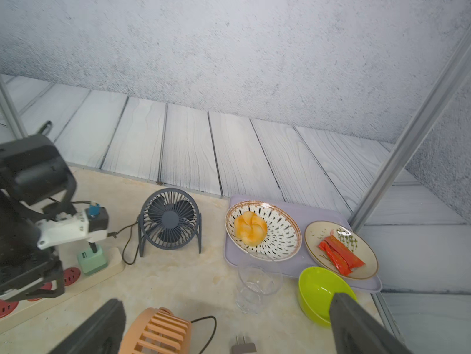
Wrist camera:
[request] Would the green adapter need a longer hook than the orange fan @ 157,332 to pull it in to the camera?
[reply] Yes.
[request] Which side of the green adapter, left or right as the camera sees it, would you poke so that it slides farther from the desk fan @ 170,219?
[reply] Right.
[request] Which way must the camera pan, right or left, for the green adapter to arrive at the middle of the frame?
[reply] Left.
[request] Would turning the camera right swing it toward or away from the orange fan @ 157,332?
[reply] Away from.
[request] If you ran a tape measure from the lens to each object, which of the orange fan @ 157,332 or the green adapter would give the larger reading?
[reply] The green adapter.
